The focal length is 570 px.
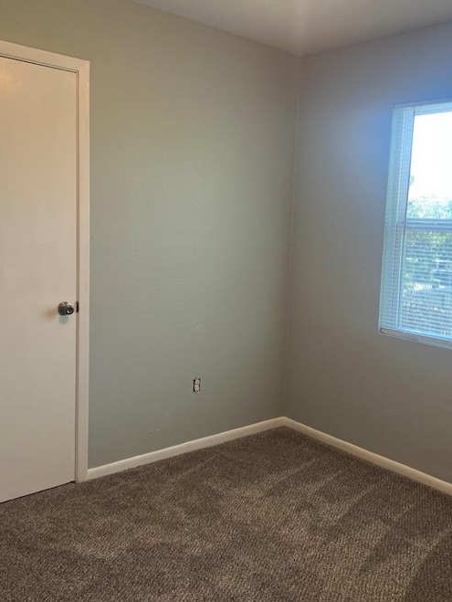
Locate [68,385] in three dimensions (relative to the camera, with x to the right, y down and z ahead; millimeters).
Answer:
(-824, 441, 3019)

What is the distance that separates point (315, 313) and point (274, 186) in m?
0.89

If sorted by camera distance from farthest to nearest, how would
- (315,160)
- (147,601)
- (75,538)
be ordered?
(315,160) > (75,538) > (147,601)

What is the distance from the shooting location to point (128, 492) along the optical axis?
3024 mm

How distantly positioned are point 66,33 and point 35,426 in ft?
6.41

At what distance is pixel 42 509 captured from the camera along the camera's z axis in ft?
9.31

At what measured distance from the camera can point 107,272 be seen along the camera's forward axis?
3.08m

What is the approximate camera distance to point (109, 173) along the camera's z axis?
2999mm

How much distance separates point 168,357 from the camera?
341 centimetres

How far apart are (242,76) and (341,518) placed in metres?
2.61

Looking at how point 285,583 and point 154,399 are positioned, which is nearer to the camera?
point 285,583

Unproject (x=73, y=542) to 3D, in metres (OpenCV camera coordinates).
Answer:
(-0.68, 1.07, 2.56)

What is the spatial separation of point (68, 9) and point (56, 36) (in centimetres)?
15

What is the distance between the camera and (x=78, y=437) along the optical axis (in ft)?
10.1

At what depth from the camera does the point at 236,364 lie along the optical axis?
3.76 metres

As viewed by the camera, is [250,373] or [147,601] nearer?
[147,601]

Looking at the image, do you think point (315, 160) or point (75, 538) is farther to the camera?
point (315, 160)

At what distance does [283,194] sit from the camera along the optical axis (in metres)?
3.82

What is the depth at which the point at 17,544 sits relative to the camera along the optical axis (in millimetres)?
2533

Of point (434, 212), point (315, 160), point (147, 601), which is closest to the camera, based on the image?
point (147, 601)

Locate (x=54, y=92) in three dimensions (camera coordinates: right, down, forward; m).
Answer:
(-0.83, -1.01, 2.77)

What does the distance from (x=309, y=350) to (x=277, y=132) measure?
1.47 metres

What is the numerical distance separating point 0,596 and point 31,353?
43.0 inches
